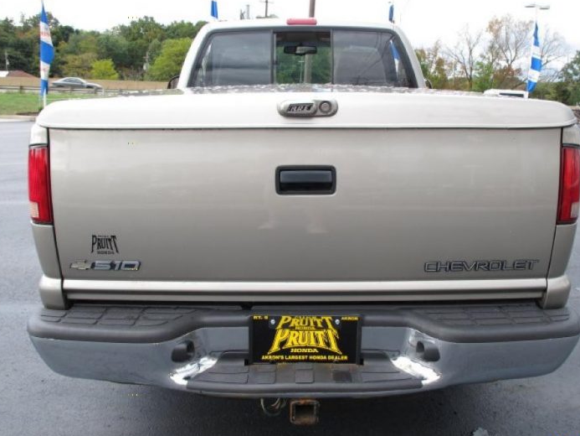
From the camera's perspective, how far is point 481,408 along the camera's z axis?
10.9 feet

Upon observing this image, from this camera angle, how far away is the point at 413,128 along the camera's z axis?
7.83 ft

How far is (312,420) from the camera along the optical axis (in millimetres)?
2472

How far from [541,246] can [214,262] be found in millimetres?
1370

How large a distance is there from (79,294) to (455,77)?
56814 mm

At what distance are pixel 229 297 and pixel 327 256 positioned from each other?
45 cm

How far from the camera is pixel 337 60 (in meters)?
4.58

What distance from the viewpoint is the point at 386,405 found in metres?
3.37

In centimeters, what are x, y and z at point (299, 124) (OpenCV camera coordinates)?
(4, -37, 237)

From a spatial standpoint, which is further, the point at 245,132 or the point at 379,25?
the point at 379,25

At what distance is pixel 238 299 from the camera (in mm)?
2507

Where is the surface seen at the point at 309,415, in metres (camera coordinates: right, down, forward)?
(0.08, 0.83, 2.47)

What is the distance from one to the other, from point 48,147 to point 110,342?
82 cm

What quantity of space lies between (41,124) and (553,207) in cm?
213

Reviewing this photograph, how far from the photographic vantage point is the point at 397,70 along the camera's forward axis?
4.64m

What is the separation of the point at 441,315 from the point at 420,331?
0.41ft

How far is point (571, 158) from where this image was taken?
2.42 meters

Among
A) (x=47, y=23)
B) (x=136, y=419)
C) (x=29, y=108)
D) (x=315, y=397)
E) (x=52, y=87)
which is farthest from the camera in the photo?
(x=52, y=87)

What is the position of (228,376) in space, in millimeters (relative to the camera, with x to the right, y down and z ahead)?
(-251, 639, 2374)

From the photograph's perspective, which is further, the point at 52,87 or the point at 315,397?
the point at 52,87

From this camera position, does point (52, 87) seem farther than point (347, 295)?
Yes

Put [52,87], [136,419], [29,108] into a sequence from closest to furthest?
1. [136,419]
2. [29,108]
3. [52,87]

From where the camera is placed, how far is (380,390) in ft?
7.53
